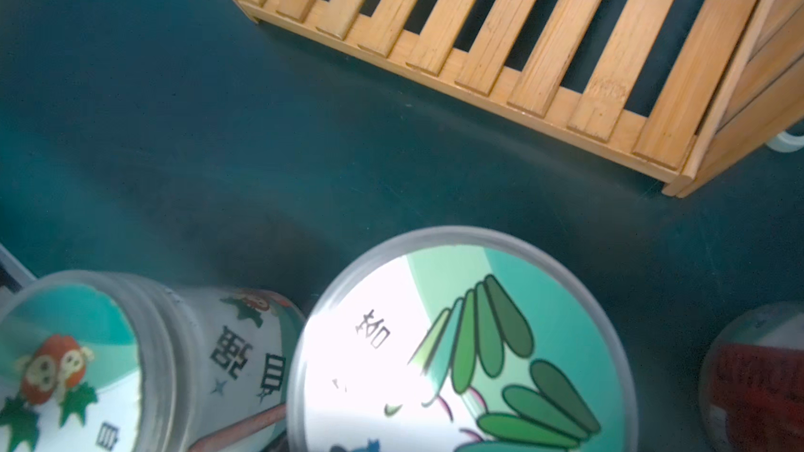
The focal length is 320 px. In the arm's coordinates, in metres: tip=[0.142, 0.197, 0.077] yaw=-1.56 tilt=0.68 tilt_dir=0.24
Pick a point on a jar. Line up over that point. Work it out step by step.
Jar: at (458, 392)
Going straight down, the gripper lands at: (449, 446)
Error right in the picture ~ 0.006 m
Error up in the picture ~ 0.019 m
Picture right, in the arm's axes = (cos(yaw), sin(yaw)) = (cos(-1.56), sin(-1.56)) = (0.011, -1.000)
Picture up, in the arm's axes = (-sin(yaw), cos(yaw)) = (1.000, 0.011)
Move = error right * picture right + error up * picture up = 0.006 * (0.011, -1.000) + 0.019 * (1.000, 0.011) = (0.019, -0.006) m
Goal = tip + move = (0.142, 0.197) + (0.019, -0.006) = (0.161, 0.191) m
Length of the move = sqrt(0.019**2 + (-0.006)**2) = 0.01992 m
Lined up before moving (within 0.02 m)? 0.01992 < 0.02, so yes
